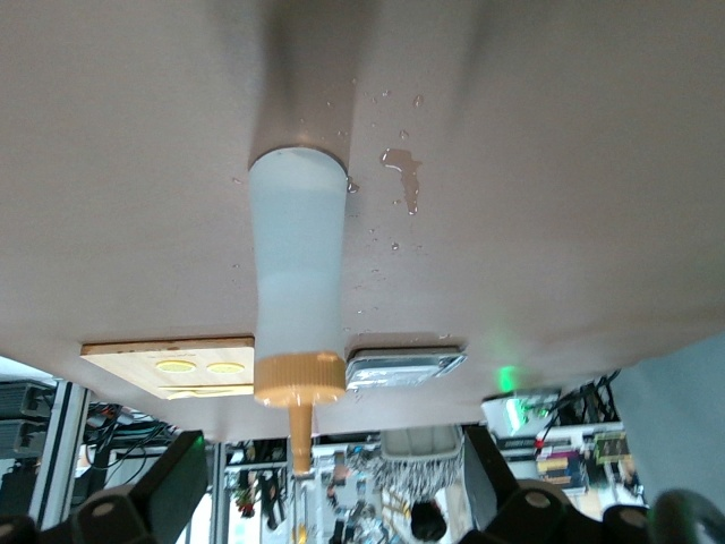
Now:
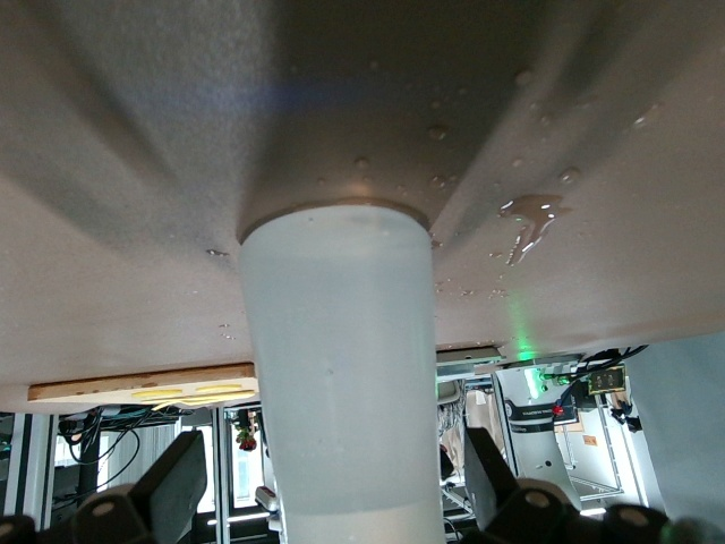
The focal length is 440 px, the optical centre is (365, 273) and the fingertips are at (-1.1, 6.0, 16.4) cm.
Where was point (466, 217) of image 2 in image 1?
[364, 165]
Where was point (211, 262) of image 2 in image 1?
[233, 188]
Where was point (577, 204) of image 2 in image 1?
[424, 158]
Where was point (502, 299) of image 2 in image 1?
[426, 259]
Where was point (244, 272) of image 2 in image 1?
[249, 194]
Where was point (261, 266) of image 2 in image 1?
[257, 188]
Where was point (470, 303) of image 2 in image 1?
[404, 262]
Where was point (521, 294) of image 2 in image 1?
[438, 254]
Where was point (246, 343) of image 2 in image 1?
[249, 300]
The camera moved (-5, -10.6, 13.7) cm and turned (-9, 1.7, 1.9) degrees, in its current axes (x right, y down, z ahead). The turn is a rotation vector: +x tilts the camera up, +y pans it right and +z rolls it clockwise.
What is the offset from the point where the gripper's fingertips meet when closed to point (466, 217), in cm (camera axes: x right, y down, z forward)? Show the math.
Match in image 1: (364, 165)
Lens distortion: small
Corrected for the turn = (364, 165) rotated by (9, -1.7, -1.9) degrees = (346, 88)
Parallax in y = 88 − 217 = -129 px
Pixels from centre = 88 − 273 = -185 px
Depth = (focal length × move down − pixels from centre × move ahead) / parallax = (440 × (-10.6) − (-185) × 13.7) / (-129) = (-4664 − (-2534.5)) / (-129) = -2129.5 / (-129) = 16.5 cm
Right of the camera = (x − centre x) × depth / focal length = (466 − 365) × 16.5 / 440 = 3.8 cm
Down from the camera = (y − centre y) × depth / focal length = (217 − 273) × 16.5 / 440 = -2.1 cm
Offset = (right, down, depth) − fingertips = (3.8, -2.1, 16.5) − (-1.1, 6.0, 16.4) = (4.9, -8.1, 0.1) cm
If I closed now, would that point be between the fingertips? no
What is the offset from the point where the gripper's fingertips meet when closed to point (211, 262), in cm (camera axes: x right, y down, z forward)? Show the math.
Match in image 1: (233, 188)
Lens distortion: small
Corrected for the turn = (233, 188) rotated by (9, -1.7, -1.9) degrees = (208, 117)
Parallax in y = 117 − 262 = -145 px
Pixels from centre = 117 − 273 = -156 px
Depth = (focal length × move down − pixels from centre × move ahead) / parallax = (440 × (-10.6) − (-156) × 13.7) / (-145) = (-4664 − (-2137.2)) / (-145) = -2526.8 / (-145) = 17.4 cm
Right of the camera = (x − centre x) × depth / focal length = (211 − 365) × 17.4 / 440 = -6.1 cm
Down from the camera = (y − centre y) × depth / focal length = (262 − 273) × 17.4 / 440 = -0.4 cm
Offset = (right, down, depth) − fingertips = (-6.1, -0.4, 17.4) − (-1.1, 6.0, 16.4) = (-5.0, -6.4, 1.0) cm
If I closed now, would that point be between the fingertips? no
